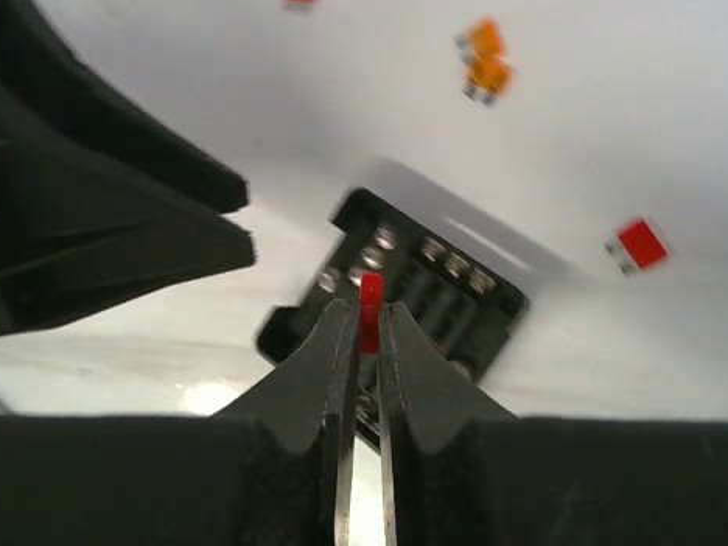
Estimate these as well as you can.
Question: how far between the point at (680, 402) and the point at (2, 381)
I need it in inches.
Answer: 14.1 in

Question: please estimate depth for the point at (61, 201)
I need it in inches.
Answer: 7.1 in

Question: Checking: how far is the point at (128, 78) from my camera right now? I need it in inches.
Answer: 13.9 in

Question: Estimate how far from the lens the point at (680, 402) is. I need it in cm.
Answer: 23.8 cm

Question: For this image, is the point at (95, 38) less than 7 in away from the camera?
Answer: no

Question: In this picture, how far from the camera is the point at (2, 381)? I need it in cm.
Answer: 36.4 cm

